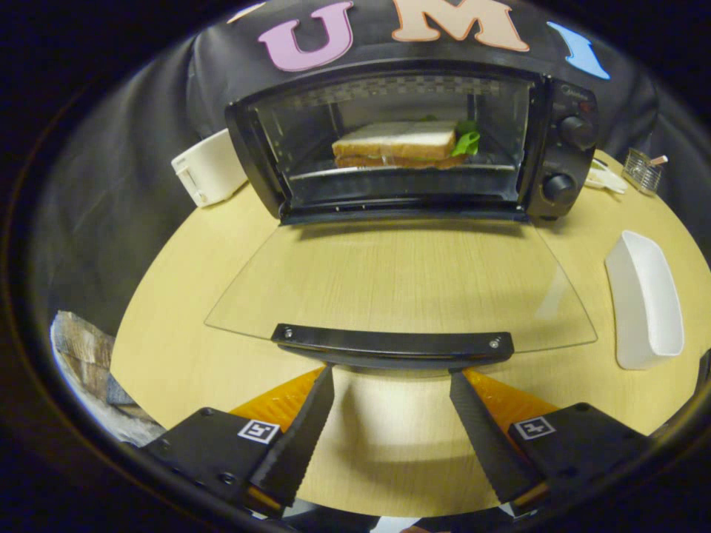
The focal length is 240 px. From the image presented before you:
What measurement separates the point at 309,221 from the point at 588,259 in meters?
0.299

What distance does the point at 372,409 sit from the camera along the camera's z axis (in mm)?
144

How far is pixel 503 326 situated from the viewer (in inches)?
6.04

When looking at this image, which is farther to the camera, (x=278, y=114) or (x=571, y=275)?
(x=278, y=114)

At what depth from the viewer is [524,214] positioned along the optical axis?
18.8 cm

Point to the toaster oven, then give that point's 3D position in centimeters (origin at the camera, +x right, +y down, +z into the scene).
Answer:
[568,140], at (16.5, -12.6, 11.2)

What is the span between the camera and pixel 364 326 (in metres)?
0.188

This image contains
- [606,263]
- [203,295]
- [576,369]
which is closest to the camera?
[576,369]

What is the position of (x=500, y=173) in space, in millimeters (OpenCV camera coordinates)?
(141, -111, 197)

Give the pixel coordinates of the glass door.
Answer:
[398,281]

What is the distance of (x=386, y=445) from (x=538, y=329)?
151 mm

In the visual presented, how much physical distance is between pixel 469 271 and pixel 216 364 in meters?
0.270

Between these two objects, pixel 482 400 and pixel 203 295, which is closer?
pixel 482 400

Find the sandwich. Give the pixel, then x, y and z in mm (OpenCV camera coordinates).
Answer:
(396, 143), at (27, -109, 164)

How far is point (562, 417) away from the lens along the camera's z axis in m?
0.047

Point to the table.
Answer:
[161, 318]

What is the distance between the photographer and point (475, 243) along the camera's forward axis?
21.0 cm

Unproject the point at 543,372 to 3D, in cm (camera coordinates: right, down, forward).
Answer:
(13.3, 8.9, 12.0)

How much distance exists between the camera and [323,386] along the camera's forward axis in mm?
122

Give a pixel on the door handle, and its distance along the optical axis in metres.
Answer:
[393,346], 0.132 metres

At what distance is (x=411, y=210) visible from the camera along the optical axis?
225 millimetres

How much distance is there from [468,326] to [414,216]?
127mm
